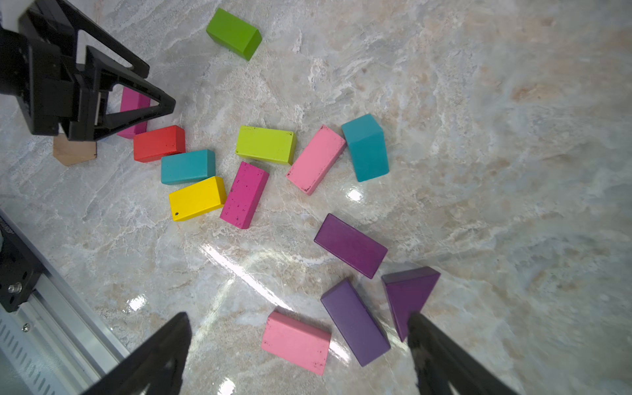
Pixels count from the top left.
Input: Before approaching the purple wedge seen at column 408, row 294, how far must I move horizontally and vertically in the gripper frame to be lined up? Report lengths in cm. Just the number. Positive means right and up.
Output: [+8.1, -5.1]
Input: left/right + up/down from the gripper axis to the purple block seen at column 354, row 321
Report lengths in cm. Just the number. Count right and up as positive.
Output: [+4.4, -8.6]
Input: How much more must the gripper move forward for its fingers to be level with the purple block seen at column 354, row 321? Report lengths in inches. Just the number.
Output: 2.5
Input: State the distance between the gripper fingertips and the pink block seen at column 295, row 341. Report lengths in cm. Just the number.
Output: 12.6
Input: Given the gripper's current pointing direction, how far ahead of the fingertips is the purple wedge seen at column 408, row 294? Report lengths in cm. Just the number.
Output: 6.0
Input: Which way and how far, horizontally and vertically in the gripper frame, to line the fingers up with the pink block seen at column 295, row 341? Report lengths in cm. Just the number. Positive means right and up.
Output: [-0.7, -11.0]
